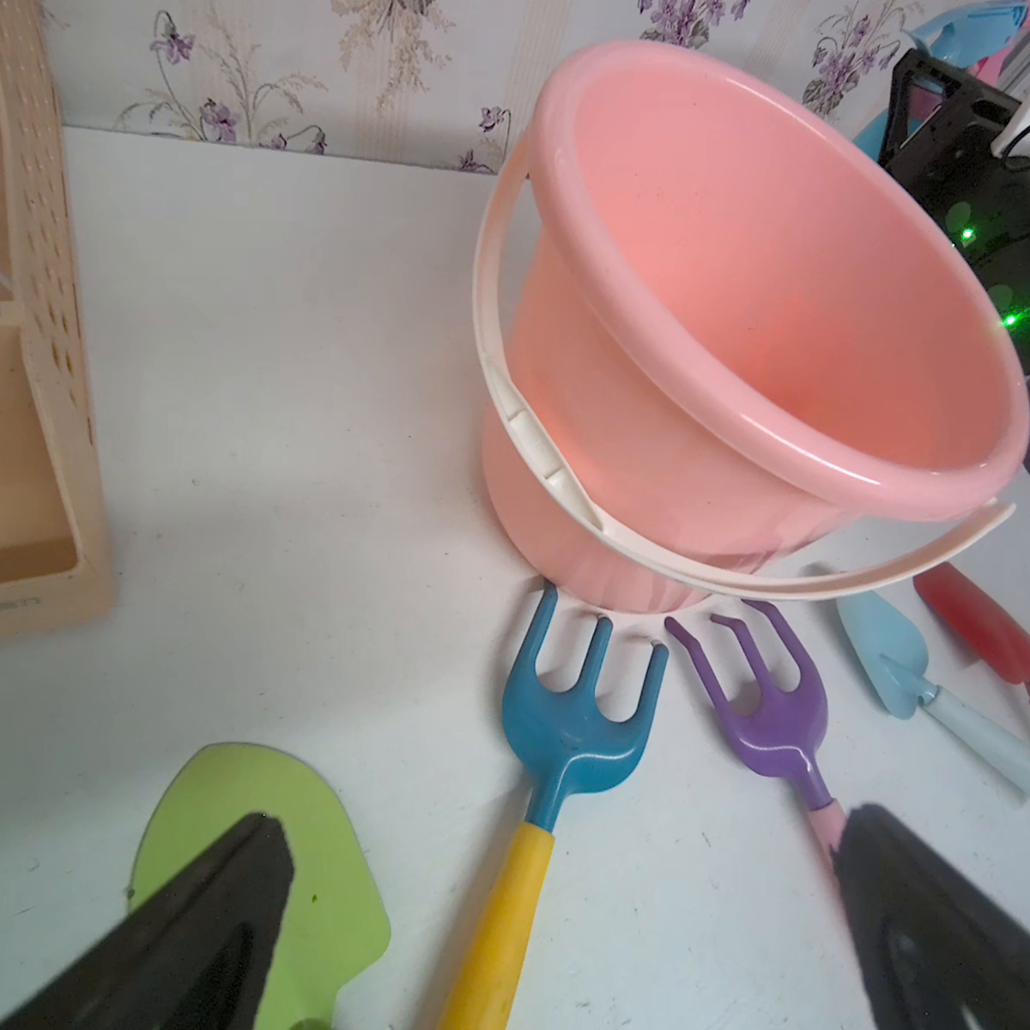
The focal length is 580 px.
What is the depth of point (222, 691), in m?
0.237
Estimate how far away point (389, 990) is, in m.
0.214
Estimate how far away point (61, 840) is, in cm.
19.8
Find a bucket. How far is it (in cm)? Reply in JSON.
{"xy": [717, 251], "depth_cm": 31.5}
